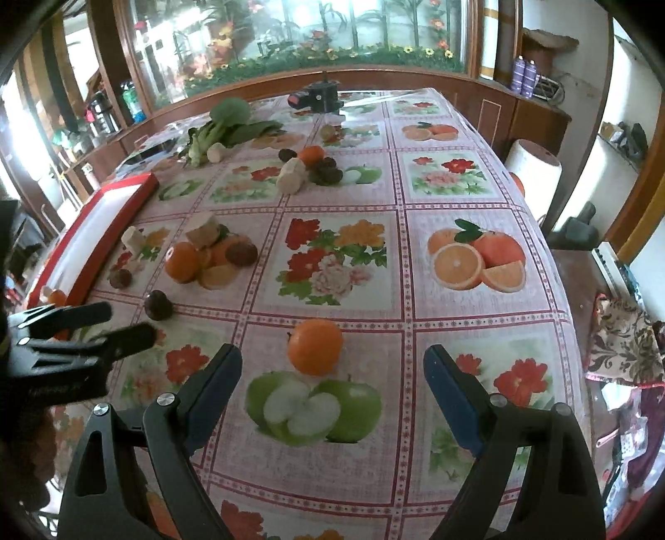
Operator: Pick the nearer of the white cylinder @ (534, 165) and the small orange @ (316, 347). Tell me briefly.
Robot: The small orange is nearer.
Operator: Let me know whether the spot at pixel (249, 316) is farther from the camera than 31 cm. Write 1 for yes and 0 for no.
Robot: 0
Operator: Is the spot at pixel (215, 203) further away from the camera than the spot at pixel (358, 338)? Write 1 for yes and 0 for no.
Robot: 1
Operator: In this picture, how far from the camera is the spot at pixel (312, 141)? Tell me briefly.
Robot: Estimated at 34.3 cm.
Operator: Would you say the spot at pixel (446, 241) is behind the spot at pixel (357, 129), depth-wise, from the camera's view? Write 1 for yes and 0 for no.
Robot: 0
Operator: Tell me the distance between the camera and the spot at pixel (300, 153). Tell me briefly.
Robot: Close to 27.7 cm.
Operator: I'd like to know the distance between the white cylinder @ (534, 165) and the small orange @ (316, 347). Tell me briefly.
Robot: Around 111.4 cm, point to point.
